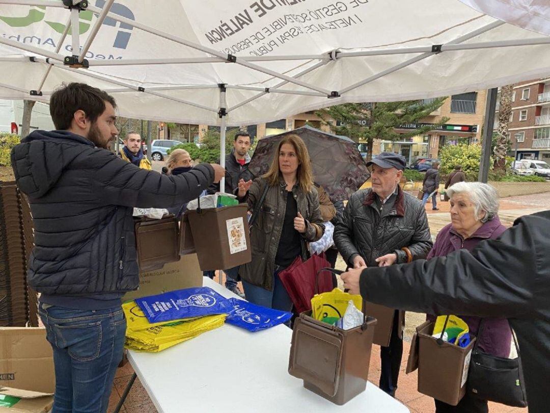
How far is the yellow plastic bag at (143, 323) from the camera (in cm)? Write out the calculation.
Endpoints: (127, 328), (198, 318)
True span: about 36.0 cm
Apparent span = sqrt((198 - 127)^2 + (328 - 318)^2) = 72 px
Focal length: about 390 px
Depth = focal length * true span / apparent span = 390 * 36.0 / 72 = 195.0 cm
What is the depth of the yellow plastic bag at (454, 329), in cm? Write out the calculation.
Endpoints: (433, 326), (471, 339)
True span: about 18.8 cm
Apparent span = sqrt((471 - 433)^2 + (339 - 326)^2) = 40 px
Depth = focal length * true span / apparent span = 390 * 18.8 / 40 = 183.3 cm
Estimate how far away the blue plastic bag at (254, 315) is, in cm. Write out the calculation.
Endpoints: (228, 300), (292, 317)
True span: about 35.8 cm
Apparent span = sqrt((292 - 228)^2 + (317 - 300)^2) = 66 px
Depth = focal length * true span / apparent span = 390 * 35.8 / 66 = 211.5 cm
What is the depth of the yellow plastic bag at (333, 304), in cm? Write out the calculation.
Endpoints: (311, 315), (362, 298)
True span: about 22.3 cm
Apparent span = sqrt((362 - 311)^2 + (315 - 298)^2) = 54 px
Depth = focal length * true span / apparent span = 390 * 22.3 / 54 = 161.1 cm
